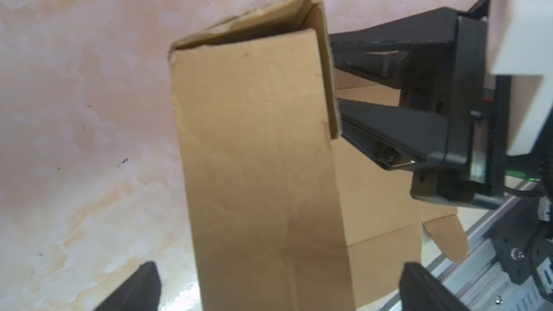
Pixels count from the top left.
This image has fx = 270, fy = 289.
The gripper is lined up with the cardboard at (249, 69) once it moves 0.010 m to the left and 0.063 m up.
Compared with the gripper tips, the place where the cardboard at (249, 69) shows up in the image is higher.
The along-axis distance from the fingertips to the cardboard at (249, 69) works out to 0.022 m.
